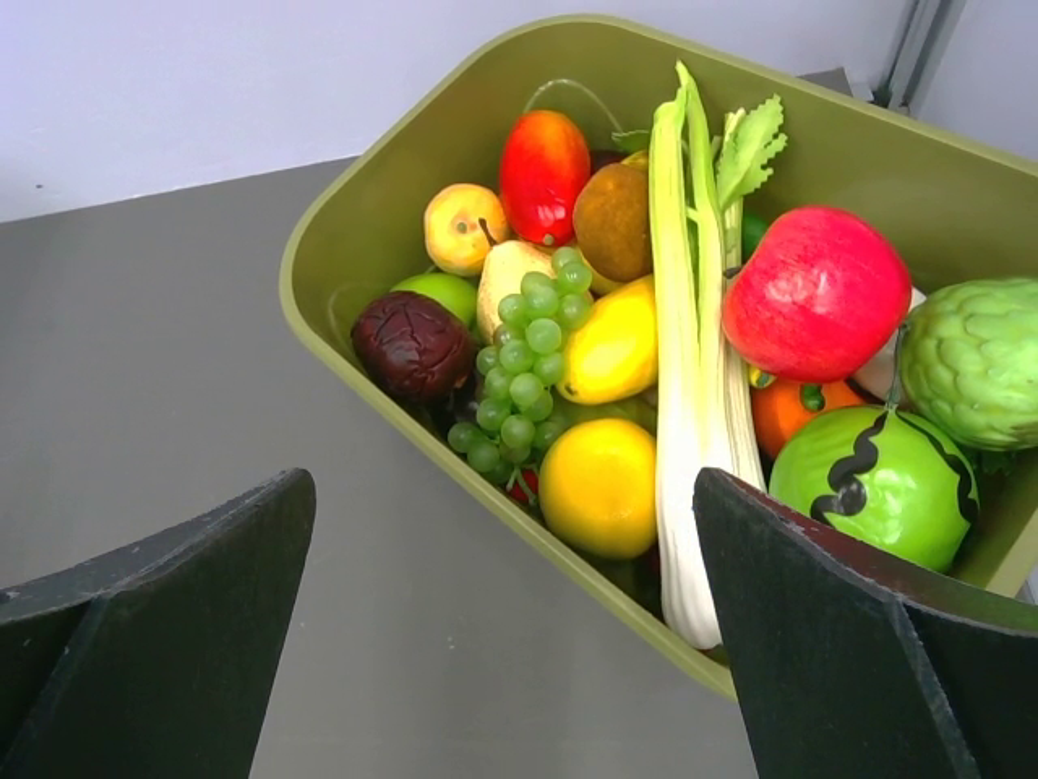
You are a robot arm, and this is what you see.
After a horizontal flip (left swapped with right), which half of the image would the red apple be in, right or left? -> left
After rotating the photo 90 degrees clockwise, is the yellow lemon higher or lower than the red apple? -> higher
